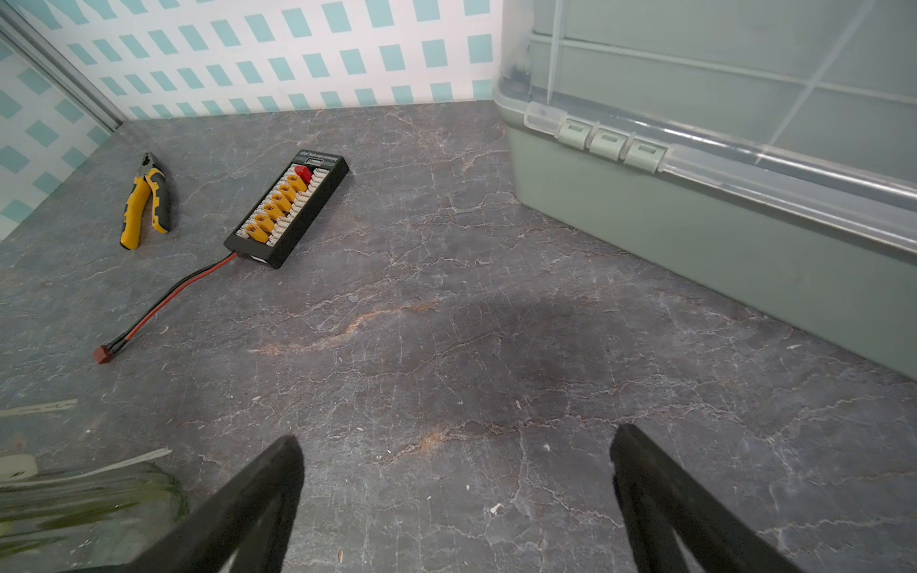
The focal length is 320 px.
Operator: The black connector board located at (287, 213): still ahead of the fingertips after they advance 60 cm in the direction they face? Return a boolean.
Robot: False
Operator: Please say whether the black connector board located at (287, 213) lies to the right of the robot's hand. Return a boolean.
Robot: False
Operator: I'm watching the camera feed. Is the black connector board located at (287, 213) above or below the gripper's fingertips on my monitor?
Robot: Above
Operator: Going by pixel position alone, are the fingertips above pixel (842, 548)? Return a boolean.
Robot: True
